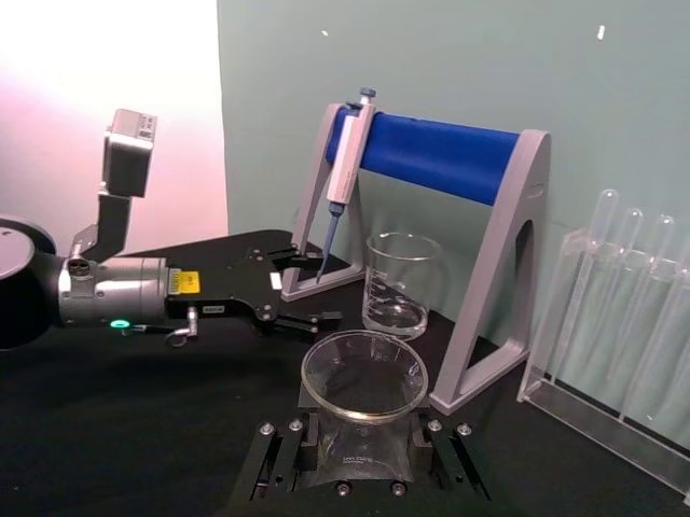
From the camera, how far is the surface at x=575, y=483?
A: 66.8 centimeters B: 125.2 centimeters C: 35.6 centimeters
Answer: C
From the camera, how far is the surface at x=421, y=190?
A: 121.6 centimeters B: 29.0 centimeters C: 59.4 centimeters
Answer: C
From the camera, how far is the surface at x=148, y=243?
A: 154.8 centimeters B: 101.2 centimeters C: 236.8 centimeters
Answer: B
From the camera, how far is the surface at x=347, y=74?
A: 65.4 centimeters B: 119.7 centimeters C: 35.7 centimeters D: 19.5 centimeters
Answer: A
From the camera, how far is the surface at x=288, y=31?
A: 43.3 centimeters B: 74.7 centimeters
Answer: B
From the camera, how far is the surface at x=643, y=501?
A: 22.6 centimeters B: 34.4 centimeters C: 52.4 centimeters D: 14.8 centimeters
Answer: B
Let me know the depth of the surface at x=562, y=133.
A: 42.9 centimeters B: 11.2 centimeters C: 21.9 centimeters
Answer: A
